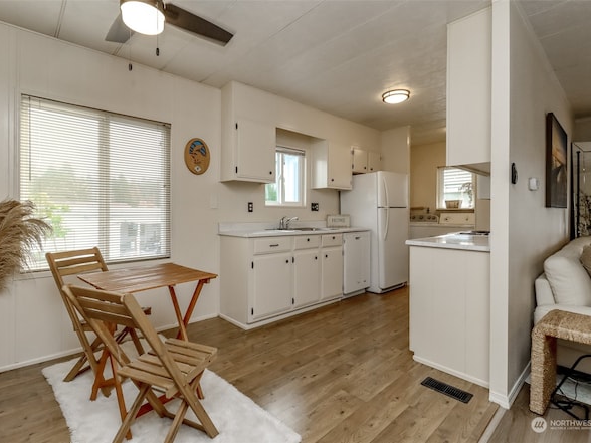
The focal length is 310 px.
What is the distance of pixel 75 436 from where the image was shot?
1.54 m

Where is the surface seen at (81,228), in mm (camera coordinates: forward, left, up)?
(2577, 1824, -60)

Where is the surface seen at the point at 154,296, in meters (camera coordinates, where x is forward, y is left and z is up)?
(2.97, 1.38, -0.73)

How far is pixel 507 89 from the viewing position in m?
1.88

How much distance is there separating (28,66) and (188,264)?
2088mm

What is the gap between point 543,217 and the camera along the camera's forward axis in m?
2.66

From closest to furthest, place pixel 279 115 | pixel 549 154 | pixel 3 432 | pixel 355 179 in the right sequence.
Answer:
1. pixel 3 432
2. pixel 549 154
3. pixel 279 115
4. pixel 355 179

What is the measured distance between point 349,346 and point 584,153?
4325 millimetres

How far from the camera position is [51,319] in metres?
2.42

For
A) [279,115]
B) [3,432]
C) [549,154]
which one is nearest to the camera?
[3,432]

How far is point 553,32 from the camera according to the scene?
242 centimetres

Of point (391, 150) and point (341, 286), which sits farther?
point (391, 150)

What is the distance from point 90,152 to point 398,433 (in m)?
3.04

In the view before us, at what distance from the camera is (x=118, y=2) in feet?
6.57

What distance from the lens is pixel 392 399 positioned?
194 cm

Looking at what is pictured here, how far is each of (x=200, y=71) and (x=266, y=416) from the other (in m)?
2.98

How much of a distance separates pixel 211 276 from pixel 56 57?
7.25ft

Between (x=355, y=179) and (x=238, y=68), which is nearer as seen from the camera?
(x=238, y=68)

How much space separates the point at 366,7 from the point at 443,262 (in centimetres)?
186

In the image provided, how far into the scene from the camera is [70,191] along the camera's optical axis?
252cm

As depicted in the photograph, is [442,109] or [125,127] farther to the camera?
[442,109]

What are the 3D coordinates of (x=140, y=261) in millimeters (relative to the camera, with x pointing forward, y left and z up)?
(2903, 1485, -384)

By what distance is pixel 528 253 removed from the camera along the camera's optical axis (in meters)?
2.30
